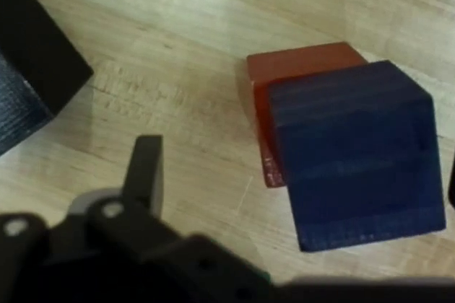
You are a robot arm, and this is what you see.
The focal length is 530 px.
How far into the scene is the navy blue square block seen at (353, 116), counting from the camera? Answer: 0.168 meters
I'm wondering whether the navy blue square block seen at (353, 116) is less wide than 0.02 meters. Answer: no
